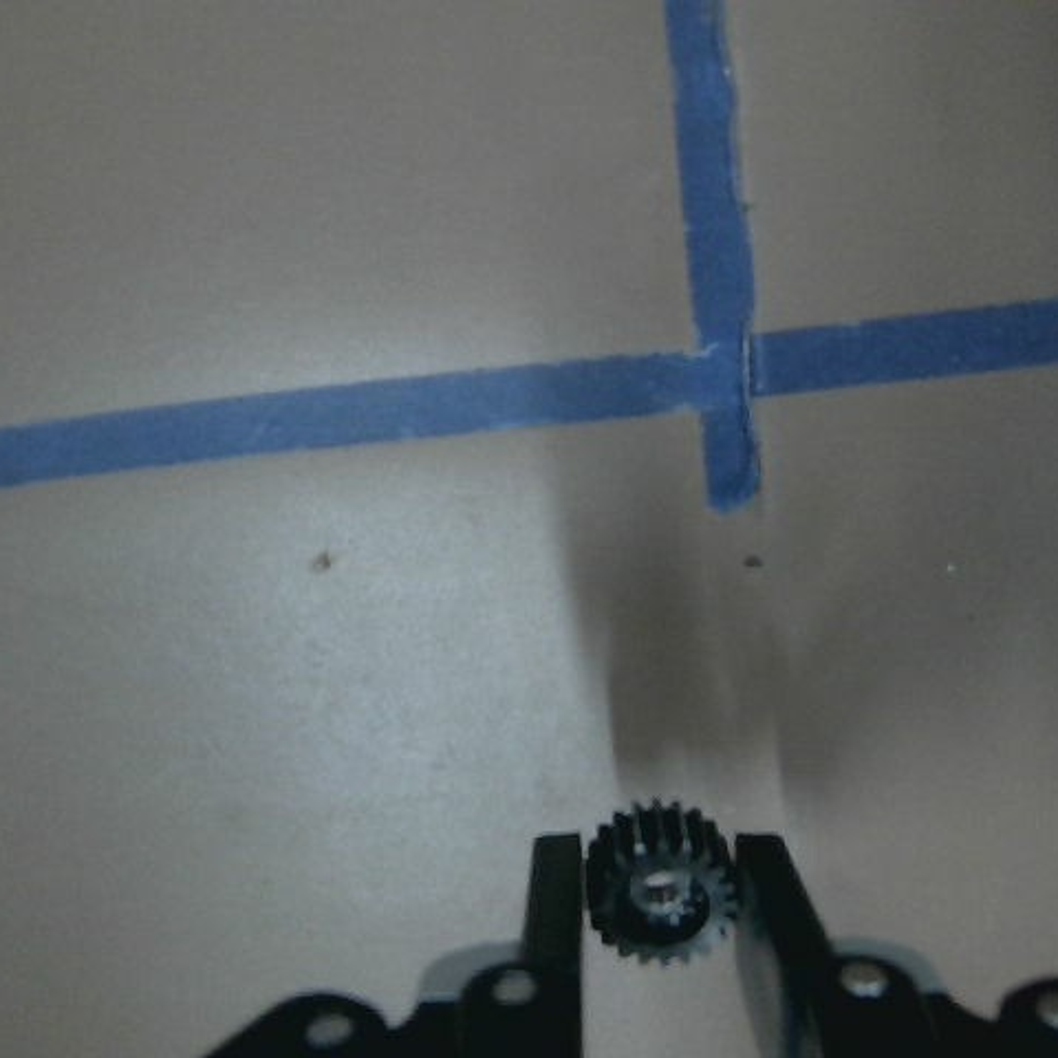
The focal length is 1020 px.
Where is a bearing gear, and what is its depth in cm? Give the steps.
Position in the image: (662, 898)
Edge pixels: (652, 806), (669, 961)
Size in pixels = sqrt((669 - 652)**2 + (961 - 806)**2) = 156 px
True size ~ 2.1 cm
Depth = focal length * true size / size in pixels = 1020 * 2.1 / 156 = 13.7 cm
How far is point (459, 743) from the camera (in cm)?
17.9
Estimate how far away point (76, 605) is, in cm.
17.8
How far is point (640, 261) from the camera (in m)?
0.158
